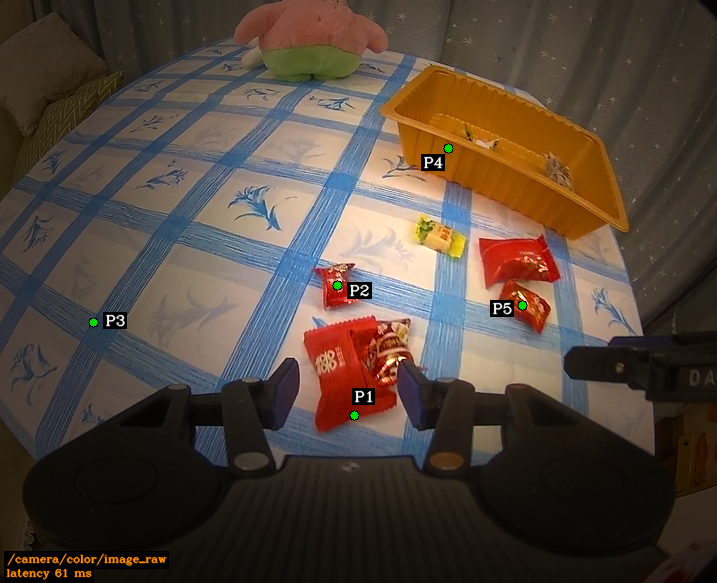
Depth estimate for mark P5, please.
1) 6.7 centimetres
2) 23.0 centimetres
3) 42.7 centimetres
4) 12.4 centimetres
2)
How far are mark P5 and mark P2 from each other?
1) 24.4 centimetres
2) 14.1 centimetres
2)
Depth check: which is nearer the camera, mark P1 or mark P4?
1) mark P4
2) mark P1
2)
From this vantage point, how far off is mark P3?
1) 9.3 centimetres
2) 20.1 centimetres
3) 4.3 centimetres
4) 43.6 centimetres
2)
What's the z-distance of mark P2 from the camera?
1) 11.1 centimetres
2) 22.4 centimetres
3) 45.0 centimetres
2)
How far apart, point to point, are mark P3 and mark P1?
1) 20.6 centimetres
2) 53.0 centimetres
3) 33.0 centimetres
1)
